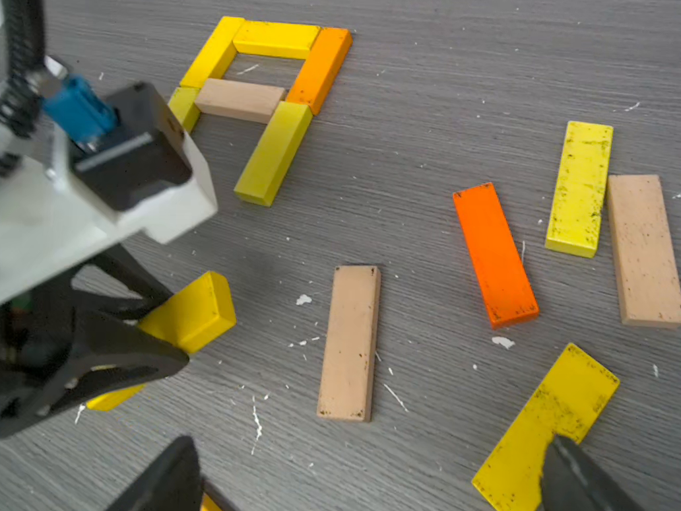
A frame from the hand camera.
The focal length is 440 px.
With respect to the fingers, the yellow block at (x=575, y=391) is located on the right.
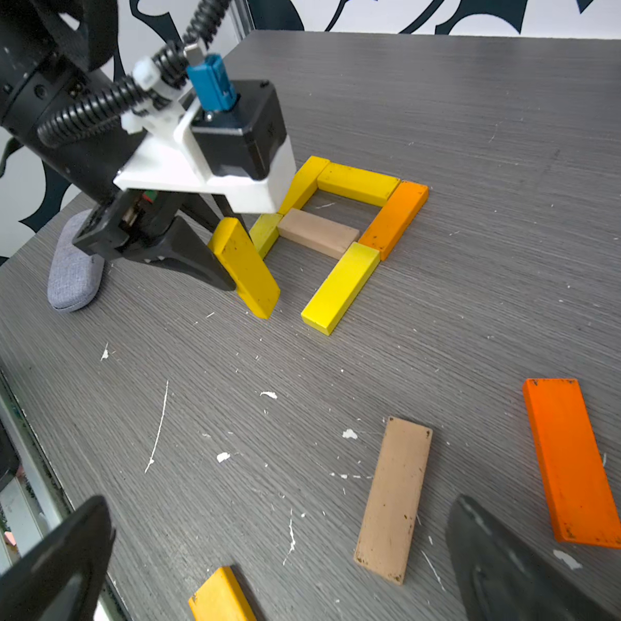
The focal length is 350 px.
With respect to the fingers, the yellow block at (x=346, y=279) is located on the right.
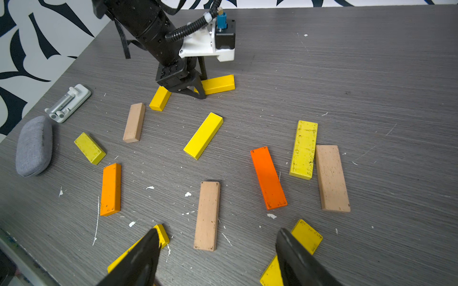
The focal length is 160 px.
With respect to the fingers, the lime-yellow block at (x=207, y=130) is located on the left.
